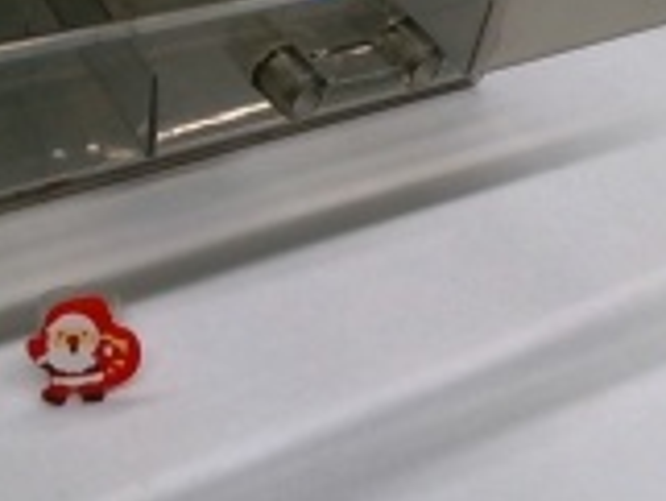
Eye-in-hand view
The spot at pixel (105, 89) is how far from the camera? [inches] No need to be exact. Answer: Depth: 6 in.
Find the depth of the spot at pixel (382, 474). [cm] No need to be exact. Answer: Around 20 cm.
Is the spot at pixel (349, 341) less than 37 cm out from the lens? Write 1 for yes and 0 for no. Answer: 1
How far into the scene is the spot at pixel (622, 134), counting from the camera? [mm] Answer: 307 mm from the camera.
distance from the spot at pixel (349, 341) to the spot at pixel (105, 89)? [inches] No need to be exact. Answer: Roughly 4 in in a straight line.
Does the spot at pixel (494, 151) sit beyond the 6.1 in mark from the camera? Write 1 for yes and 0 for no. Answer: 1
